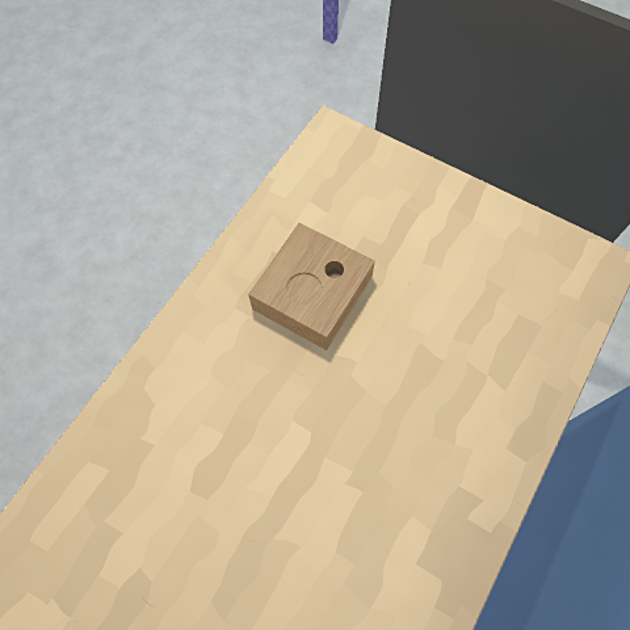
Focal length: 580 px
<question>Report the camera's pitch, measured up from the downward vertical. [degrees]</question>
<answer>23</answer>
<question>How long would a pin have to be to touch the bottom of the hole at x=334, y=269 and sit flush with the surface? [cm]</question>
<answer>2.4</answer>
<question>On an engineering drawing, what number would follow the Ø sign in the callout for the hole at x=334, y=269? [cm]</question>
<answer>2.4</answer>
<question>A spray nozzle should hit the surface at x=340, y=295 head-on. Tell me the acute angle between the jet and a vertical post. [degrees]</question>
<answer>0</answer>
